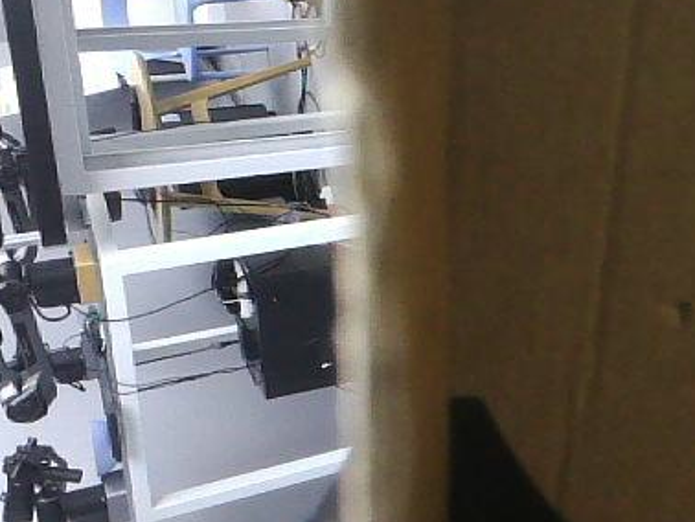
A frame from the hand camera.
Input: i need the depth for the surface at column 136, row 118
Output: 3536 mm
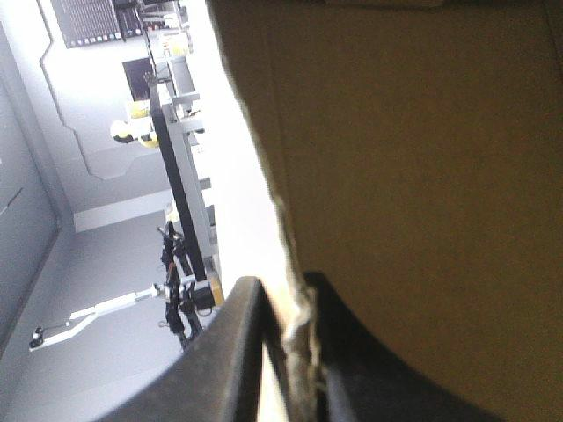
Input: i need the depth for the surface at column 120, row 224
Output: 5118 mm
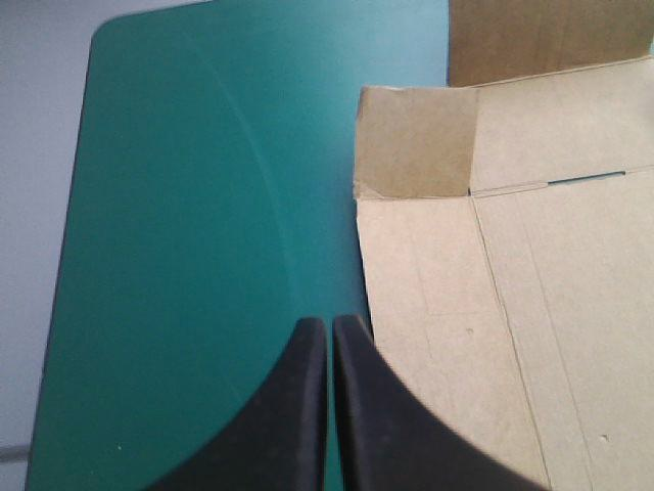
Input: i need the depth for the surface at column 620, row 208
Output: 381 mm
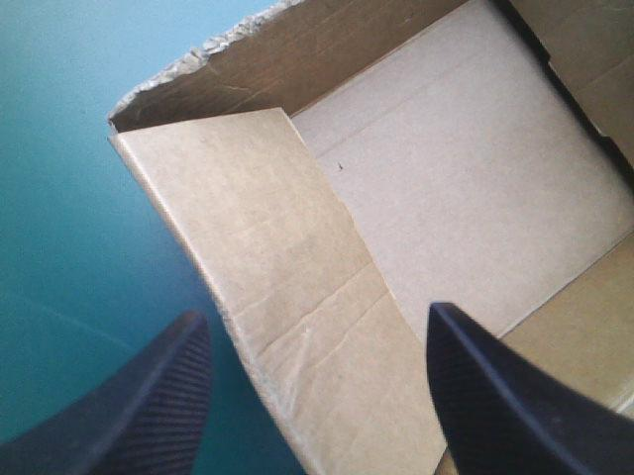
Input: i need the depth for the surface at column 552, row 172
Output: 301 mm
